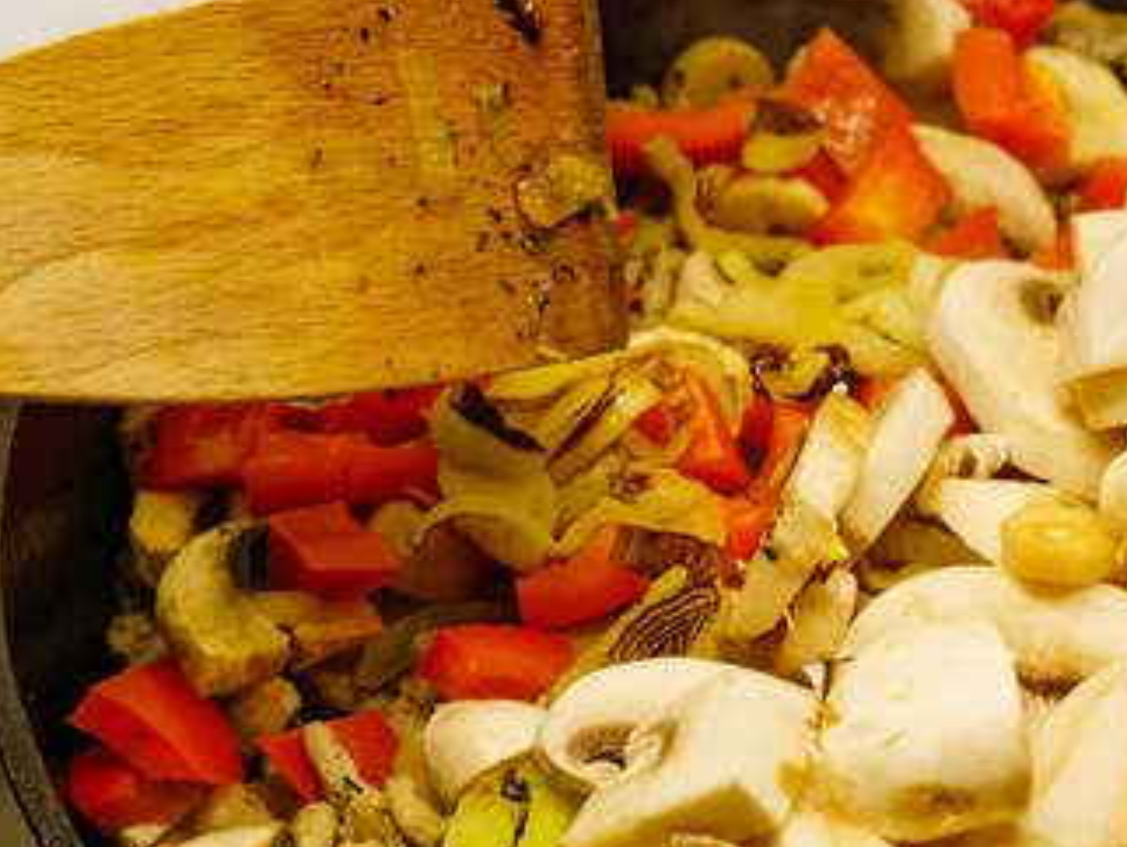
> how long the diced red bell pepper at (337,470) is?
Probably 1.2 in.
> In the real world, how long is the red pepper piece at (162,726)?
Around 1.0 in, longest side.
